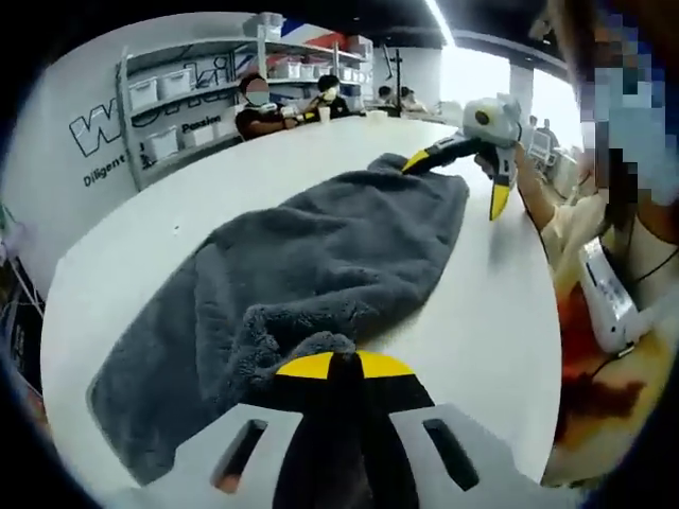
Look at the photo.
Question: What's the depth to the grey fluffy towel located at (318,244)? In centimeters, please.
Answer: 26.5 cm

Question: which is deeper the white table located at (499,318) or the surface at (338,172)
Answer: the surface at (338,172)

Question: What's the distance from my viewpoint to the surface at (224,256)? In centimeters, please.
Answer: 25.0 cm

